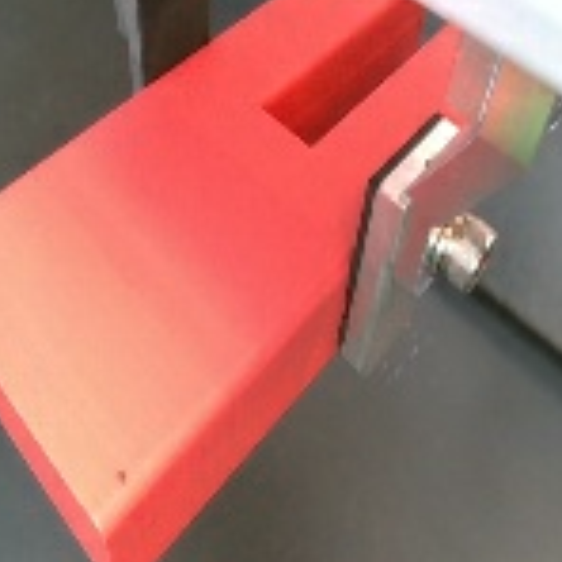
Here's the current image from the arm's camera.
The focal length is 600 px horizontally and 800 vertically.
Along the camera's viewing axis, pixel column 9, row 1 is 0.269 metres out.
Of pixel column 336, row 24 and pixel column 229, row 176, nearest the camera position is pixel column 229, row 176.
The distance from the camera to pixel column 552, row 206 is 0.300 metres.
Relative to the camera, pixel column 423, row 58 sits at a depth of 0.168 metres.
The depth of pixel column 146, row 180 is 0.135 metres.
